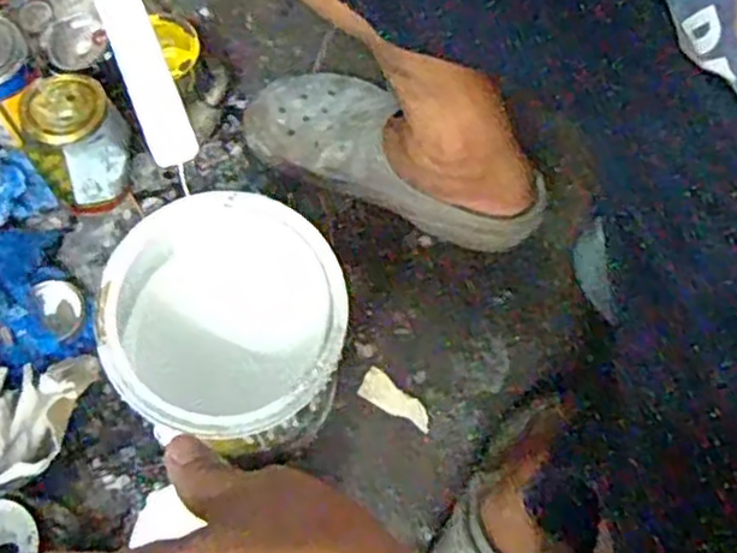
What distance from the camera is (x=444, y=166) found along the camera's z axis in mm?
673

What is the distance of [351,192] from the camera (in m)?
0.76

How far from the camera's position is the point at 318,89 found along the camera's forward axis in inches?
30.23

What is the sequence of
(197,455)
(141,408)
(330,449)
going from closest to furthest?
(197,455) → (141,408) → (330,449)

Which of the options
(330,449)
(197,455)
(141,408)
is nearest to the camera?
(197,455)

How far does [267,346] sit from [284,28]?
0.37m

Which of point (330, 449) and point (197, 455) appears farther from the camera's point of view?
point (330, 449)

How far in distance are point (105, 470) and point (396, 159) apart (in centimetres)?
36.0

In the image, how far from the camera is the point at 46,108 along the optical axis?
2.136 feet

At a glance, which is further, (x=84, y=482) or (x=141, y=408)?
(x=84, y=482)

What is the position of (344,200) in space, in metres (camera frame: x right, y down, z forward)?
(-0.023, -0.072, 0.767)

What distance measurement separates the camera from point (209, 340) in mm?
654

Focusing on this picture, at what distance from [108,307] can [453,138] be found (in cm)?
30.3

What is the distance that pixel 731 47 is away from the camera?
309mm

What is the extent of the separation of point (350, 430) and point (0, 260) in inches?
13.28

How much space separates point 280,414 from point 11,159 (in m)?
0.40

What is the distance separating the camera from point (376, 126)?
28.23 inches

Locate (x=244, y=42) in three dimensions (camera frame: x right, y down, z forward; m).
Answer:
(-0.130, -0.246, 0.831)

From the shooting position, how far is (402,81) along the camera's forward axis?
625 millimetres

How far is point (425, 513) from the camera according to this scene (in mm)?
683

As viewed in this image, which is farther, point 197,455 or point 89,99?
point 89,99

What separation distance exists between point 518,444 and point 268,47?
18.18 inches

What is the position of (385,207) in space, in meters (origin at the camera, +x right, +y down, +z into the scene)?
(0.015, -0.066, 0.767)
